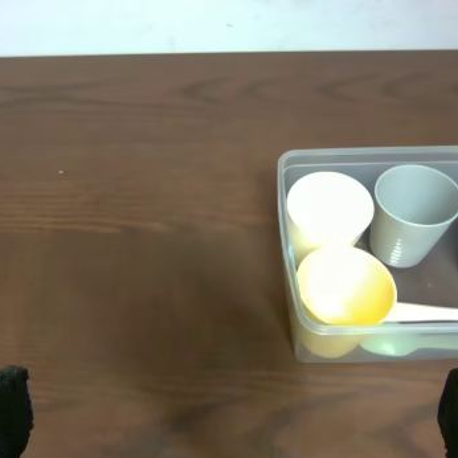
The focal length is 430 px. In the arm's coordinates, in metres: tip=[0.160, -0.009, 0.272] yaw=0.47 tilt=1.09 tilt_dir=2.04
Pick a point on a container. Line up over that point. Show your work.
Container: pixel (438, 154)
Spot straight below the gripper: below the image
Error right in the image ≈ 0.199 m
Error up in the image ≈ 0.279 m
Image right, in the arm's axes = (cos(yaw), sin(yaw)) = (cos(0.47), sin(0.47)) = (0.892, 0.453)
Image up, in the arm's axes = (-sin(yaw), cos(yaw)) = (-0.453, 0.892)
Move = error right · image right + error up · image up = 0.199 · (0.892, 0.453) + 0.279 · (-0.453, 0.892) = (0.051, 0.339) m
Goal = tip + move = (0.160, -0.009) + (0.051, 0.339) = (0.211, 0.330) m
Length of the move = √(0.051² + 0.339²) = 0.343 m
Already lined up (within 0.02 m)? 0.343 ≥ 0.02, so no
